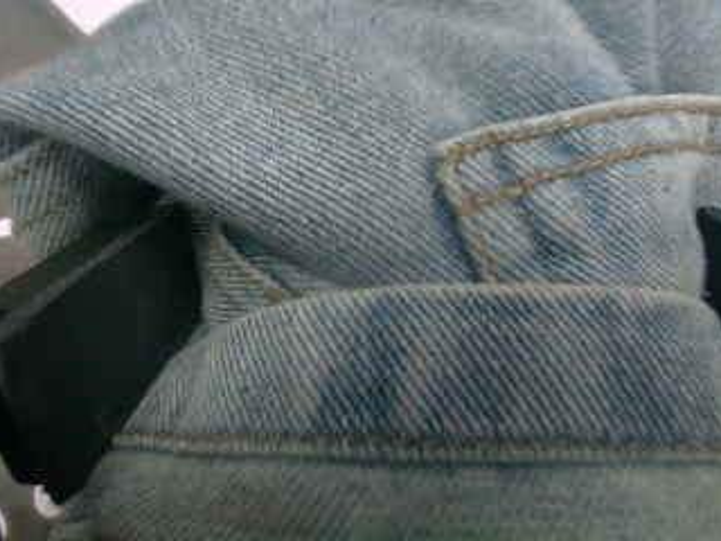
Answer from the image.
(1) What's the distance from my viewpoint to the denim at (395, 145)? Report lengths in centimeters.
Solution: 6.6 centimeters
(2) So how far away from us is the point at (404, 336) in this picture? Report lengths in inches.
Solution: 2.2 inches
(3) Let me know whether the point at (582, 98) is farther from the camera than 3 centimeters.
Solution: yes
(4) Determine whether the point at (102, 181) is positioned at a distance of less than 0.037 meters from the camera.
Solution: no
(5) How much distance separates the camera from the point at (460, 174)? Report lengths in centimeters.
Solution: 6.5 centimeters
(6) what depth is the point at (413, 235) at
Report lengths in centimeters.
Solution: 6.5 centimeters
